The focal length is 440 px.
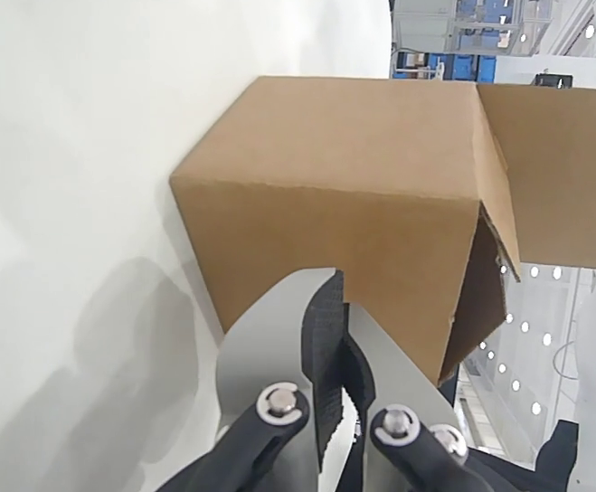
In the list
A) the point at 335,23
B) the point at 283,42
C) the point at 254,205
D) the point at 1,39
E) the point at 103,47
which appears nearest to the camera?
the point at 1,39

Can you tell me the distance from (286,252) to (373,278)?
26mm

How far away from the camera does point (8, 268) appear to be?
0.076 metres

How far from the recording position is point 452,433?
0.080 meters

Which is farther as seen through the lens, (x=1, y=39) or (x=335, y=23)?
(x=335, y=23)

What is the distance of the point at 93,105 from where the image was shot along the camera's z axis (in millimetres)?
96

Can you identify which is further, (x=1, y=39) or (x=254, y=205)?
(x=254, y=205)

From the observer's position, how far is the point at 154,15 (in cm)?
11.5

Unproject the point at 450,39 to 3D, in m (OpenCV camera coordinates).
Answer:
(2.056, -2.776, 6.026)

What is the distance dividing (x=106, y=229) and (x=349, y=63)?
0.319 m

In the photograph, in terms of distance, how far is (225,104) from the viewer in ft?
0.511

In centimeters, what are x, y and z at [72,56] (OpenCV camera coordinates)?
(-4.2, -3.6, 8.9)

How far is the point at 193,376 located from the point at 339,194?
7.6cm

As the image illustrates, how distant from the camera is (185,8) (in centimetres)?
12.9

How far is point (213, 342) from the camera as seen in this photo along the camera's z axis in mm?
153

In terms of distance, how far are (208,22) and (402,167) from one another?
7.6 cm

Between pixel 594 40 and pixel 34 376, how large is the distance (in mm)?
7689

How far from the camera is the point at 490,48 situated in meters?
6.157

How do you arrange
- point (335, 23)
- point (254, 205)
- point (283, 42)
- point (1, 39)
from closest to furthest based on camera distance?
point (1, 39)
point (254, 205)
point (283, 42)
point (335, 23)

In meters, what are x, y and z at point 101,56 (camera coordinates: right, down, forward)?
(-0.040, -0.039, 0.097)

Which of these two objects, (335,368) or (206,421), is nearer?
(335,368)

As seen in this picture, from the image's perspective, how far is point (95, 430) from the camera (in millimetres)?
95

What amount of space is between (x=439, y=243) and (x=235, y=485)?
0.076 metres
